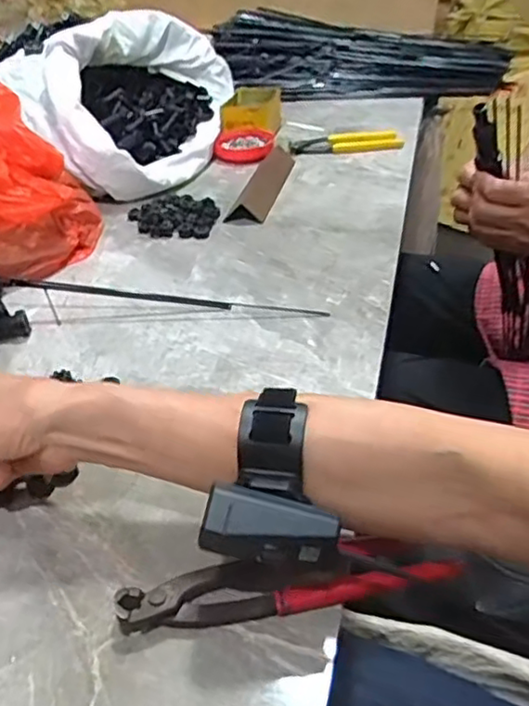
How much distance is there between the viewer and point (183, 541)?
0.401m

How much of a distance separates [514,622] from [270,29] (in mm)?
1094

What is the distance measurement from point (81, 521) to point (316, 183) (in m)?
0.623

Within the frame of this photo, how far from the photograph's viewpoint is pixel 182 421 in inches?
14.19

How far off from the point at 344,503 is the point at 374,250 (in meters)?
0.428

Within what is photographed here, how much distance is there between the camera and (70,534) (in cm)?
40.4

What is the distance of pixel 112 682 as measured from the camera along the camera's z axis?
1.069ft

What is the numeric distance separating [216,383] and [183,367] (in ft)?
0.129

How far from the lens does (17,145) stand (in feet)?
2.454

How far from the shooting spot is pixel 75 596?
36.7 cm

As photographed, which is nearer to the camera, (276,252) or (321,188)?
(276,252)

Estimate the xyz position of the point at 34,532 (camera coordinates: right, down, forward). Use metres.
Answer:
(-0.153, 0.120, 0.404)

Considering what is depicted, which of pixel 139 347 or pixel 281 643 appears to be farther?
pixel 139 347

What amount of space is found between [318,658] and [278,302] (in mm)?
370

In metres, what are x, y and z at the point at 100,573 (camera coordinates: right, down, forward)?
(-0.102, 0.138, 0.381)

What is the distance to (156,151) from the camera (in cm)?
89.8

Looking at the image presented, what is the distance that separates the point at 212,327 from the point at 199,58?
2.014 feet

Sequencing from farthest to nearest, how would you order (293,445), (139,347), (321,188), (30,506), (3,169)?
(321,188), (3,169), (139,347), (30,506), (293,445)

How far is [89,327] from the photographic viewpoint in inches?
24.07

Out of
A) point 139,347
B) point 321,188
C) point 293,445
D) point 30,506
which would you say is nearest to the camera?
point 293,445

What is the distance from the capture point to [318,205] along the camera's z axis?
0.827 metres

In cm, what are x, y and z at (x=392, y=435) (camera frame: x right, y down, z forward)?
(6.4, 4.3, 33.7)

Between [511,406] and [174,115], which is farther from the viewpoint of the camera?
[174,115]
